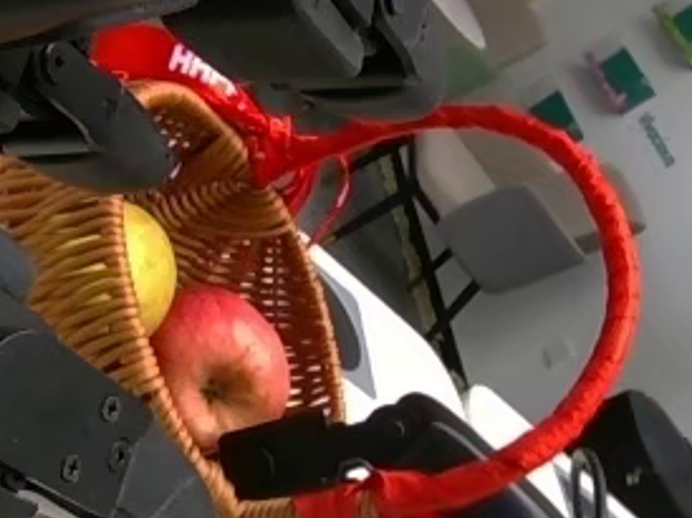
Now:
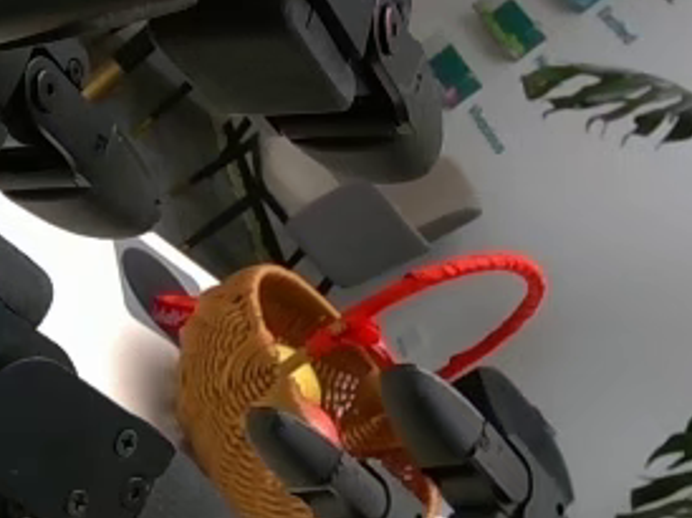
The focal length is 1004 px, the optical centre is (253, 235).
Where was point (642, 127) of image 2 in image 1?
out of view
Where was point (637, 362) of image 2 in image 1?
out of view
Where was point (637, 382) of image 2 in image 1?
out of view
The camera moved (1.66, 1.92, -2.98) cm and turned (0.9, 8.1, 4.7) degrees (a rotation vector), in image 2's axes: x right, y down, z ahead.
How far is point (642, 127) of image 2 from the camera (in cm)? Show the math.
Same point in image 1: out of view, so can't triangulate
Depth by eye ≈ 191.3 cm
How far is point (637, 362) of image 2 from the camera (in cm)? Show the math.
Same point in image 1: out of view, so can't triangulate
Depth by eye ≈ 277.5 cm
